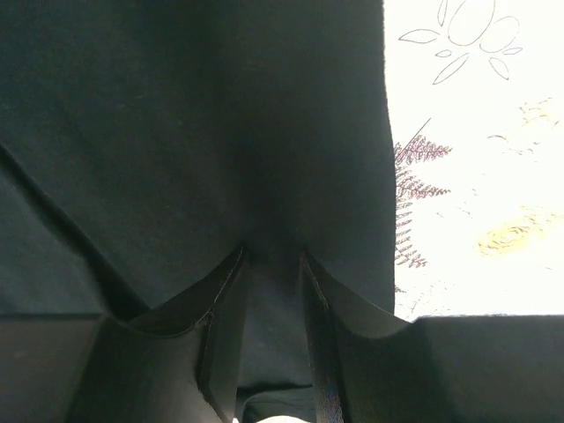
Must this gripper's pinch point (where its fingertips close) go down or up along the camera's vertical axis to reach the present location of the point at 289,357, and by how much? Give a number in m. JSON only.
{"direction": "down", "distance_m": 0.066}

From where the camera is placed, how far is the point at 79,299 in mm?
164

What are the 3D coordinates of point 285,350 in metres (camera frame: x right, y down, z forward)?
(0.006, 0.078, 0.199)

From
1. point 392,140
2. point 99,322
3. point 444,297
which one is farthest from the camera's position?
point 444,297

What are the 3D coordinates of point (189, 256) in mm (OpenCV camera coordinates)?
(-37, 18, 149)

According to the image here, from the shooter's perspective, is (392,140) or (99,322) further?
(392,140)

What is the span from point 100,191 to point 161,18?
0.068 metres

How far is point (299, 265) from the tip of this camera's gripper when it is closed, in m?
0.012

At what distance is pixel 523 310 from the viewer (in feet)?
0.645

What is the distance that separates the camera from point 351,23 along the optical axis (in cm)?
8.7

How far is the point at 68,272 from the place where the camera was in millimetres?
153

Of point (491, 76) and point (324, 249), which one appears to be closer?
point (491, 76)

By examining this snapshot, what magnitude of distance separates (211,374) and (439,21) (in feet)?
0.334

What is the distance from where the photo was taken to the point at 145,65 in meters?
0.096

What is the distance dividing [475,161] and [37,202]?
6.38 inches

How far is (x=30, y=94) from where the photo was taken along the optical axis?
10.2 cm

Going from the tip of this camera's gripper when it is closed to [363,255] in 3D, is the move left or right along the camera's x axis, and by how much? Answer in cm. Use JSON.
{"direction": "right", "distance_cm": 4.0}

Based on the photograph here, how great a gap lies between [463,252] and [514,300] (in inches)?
2.44

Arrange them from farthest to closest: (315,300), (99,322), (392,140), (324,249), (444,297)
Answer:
(444,297), (324,249), (392,140), (315,300), (99,322)

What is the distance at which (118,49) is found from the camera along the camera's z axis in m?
0.092

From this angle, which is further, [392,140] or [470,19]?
[392,140]

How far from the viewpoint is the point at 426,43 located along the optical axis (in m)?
0.093

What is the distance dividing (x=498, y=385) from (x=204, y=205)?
0.372ft

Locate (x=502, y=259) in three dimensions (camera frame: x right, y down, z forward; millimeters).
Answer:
(108, 21, 162)

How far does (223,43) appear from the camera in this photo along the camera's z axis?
0.090 metres

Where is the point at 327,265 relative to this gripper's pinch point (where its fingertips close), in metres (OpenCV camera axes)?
(0.024, 0.005, 0.004)

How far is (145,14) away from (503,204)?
0.464ft
